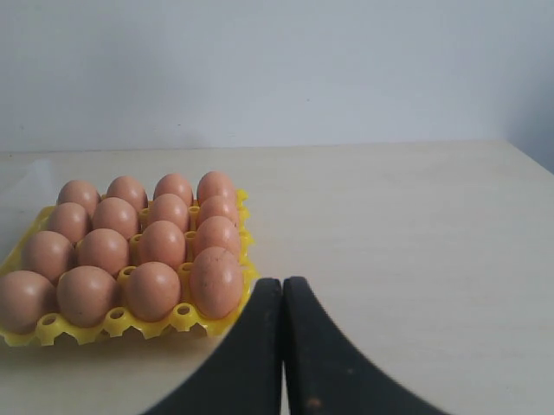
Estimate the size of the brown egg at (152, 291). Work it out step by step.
True size ≈ 4.4 cm
Opposite edges: (152, 262), (152, 321)
Size in pixels = 321 - 262 = 59 px
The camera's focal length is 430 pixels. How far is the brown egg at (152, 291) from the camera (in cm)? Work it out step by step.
Distance from the camera = focal length * true size / size in pixels = 430 * 4.4 / 59 = 32.1 cm
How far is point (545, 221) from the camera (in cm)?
51.5
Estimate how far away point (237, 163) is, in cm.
65.7
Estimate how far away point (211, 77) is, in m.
0.65
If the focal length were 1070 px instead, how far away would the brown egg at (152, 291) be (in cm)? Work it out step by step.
Distance from the camera = focal length * true size / size in pixels = 1070 * 4.4 / 59 = 79.8 cm
